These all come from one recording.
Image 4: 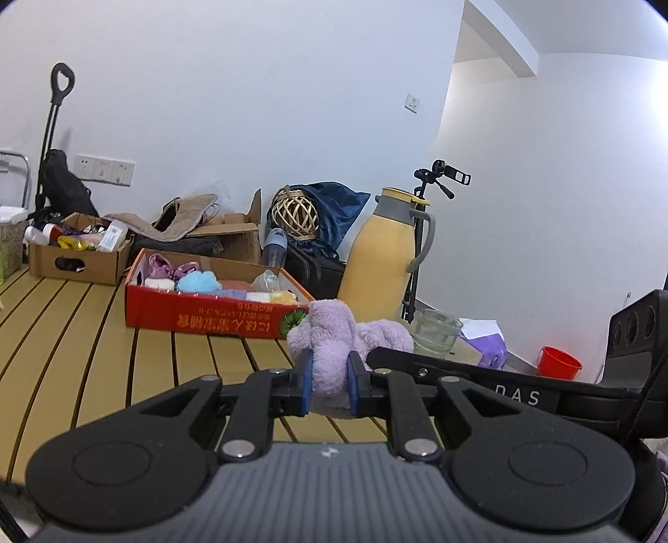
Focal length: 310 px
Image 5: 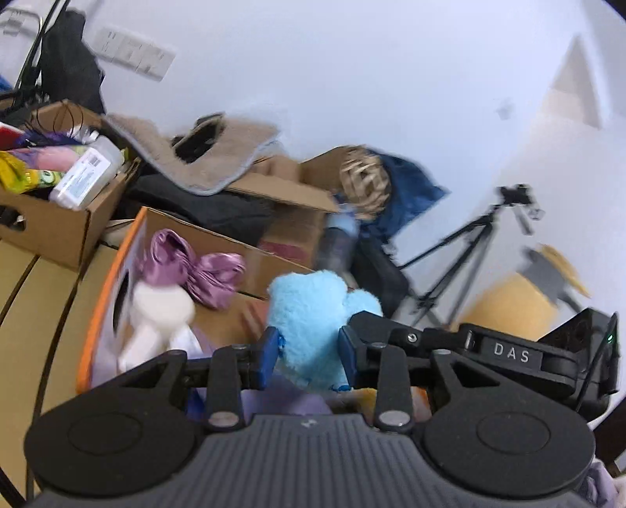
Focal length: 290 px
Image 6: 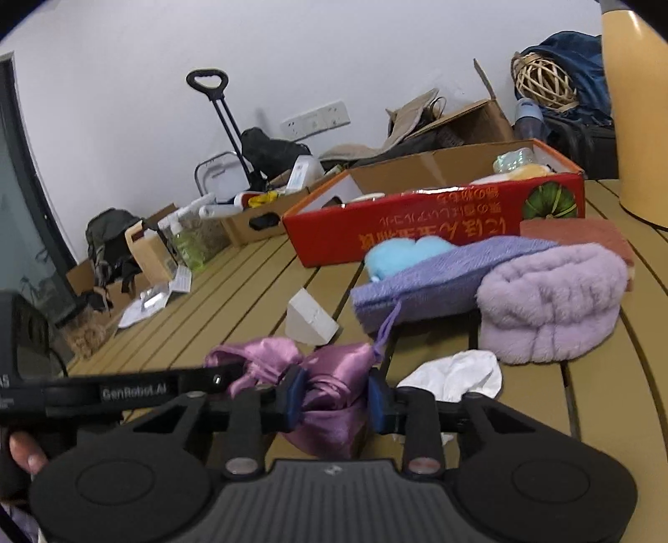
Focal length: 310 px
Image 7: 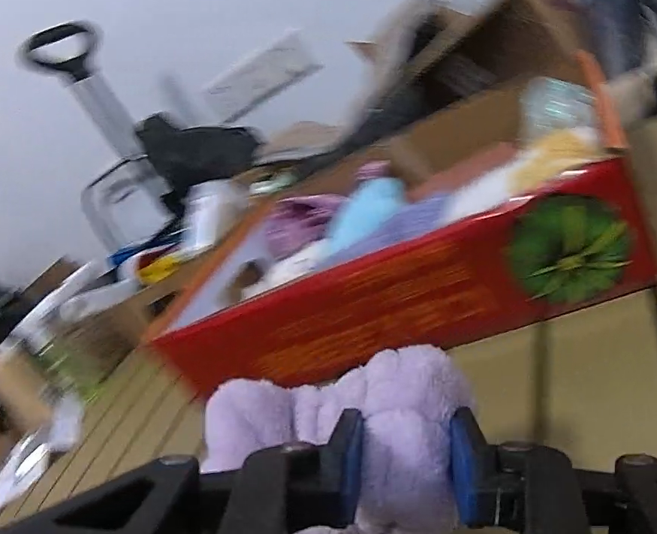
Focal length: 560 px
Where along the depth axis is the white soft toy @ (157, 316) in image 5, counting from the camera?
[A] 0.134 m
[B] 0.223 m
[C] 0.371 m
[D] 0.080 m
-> B
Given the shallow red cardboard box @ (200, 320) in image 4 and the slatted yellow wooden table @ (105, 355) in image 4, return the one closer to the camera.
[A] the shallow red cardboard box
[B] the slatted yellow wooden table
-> B
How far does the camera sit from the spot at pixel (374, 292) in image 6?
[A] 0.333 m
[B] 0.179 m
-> B
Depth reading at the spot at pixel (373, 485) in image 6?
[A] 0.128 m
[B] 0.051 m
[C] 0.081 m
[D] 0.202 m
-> B
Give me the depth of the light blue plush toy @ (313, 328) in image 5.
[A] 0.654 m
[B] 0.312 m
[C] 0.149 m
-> C
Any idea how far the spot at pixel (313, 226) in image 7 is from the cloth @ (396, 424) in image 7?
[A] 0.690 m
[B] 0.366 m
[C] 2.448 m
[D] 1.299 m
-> B
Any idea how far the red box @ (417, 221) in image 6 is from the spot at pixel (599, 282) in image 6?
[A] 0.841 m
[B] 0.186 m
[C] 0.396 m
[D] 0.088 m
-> B
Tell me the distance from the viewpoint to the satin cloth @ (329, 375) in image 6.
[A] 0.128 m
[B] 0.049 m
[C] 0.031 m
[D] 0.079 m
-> A
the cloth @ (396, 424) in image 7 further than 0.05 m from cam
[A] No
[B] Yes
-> B
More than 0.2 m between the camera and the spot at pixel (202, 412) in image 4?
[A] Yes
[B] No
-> B
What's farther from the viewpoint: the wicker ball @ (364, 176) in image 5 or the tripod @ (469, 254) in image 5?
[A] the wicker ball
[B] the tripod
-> B
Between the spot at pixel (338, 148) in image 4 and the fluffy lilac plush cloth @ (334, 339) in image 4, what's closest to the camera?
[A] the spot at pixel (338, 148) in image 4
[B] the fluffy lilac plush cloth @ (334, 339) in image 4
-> B
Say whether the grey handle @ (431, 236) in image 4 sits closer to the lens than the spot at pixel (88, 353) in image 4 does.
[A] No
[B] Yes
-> A
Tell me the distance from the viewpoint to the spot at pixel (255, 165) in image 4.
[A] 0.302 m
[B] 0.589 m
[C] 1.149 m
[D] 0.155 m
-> C
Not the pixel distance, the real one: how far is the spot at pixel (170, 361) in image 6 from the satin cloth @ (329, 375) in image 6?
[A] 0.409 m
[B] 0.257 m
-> B
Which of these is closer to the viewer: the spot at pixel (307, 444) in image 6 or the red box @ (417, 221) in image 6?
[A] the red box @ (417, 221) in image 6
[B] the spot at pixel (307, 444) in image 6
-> B
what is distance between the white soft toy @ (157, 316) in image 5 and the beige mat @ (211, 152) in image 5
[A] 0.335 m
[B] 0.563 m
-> A
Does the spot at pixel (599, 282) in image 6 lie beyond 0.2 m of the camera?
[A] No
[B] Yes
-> A
